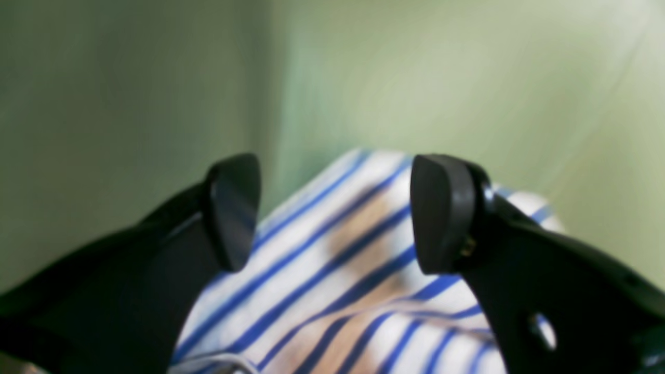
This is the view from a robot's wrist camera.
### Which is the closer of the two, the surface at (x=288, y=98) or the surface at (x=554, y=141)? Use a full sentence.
Out of the surface at (x=288, y=98) and the surface at (x=554, y=141), closest to the camera is the surface at (x=288, y=98).

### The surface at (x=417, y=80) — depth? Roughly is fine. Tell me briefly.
The depth at the surface at (x=417, y=80) is 0.16 metres.

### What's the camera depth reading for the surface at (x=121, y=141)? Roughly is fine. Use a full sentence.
Relative to the camera, the surface at (x=121, y=141) sits at a depth of 0.13 metres.

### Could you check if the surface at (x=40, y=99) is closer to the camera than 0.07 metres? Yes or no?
No

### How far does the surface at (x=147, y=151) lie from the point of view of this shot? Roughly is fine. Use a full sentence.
The surface at (x=147, y=151) lies at roughly 0.13 metres from the camera.

